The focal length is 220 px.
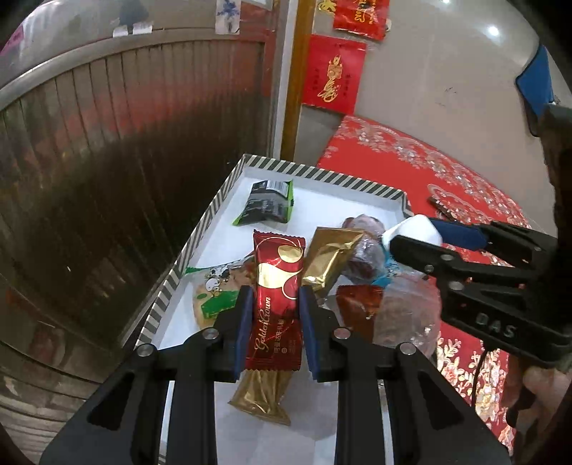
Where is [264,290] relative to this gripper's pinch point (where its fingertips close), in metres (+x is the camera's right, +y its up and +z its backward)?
(-0.006, 0.004, 0.010)

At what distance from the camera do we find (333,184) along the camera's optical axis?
27.5 cm

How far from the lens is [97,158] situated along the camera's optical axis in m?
0.186

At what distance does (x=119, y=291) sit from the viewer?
288mm

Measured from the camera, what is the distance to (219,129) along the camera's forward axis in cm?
41.1

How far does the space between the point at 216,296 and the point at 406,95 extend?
29.59 inches

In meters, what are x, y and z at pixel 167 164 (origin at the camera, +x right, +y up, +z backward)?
(-0.173, 0.113, -0.315)

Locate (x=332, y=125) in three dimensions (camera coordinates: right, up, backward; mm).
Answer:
(199, 379, -682)

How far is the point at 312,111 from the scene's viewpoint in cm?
67.2

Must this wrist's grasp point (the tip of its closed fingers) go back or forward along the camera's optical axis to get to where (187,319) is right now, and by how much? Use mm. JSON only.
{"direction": "forward", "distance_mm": 34}

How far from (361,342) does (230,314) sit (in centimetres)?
5.8

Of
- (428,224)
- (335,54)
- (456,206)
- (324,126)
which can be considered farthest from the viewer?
(324,126)

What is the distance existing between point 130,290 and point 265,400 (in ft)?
1.032

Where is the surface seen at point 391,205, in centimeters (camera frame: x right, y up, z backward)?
(16.1, 4.1, -27.5)

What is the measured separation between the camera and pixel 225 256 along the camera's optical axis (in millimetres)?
212

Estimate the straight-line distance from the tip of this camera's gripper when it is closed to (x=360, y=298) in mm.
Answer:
73

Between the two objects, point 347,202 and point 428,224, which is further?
point 347,202

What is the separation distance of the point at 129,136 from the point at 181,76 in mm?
125

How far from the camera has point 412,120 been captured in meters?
0.546

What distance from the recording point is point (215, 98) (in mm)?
349

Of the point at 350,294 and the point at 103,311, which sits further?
the point at 103,311

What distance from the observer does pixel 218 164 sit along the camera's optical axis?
1.512ft

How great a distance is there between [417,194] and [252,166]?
0.958ft

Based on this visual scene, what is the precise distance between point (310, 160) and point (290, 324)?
782 mm

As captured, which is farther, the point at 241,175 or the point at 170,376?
the point at 241,175

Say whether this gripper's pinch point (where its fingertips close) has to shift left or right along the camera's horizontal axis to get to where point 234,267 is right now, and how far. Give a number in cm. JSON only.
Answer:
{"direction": "left", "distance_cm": 2.9}

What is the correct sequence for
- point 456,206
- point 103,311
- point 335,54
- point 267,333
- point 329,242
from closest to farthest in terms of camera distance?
point 267,333 < point 329,242 < point 103,311 < point 456,206 < point 335,54
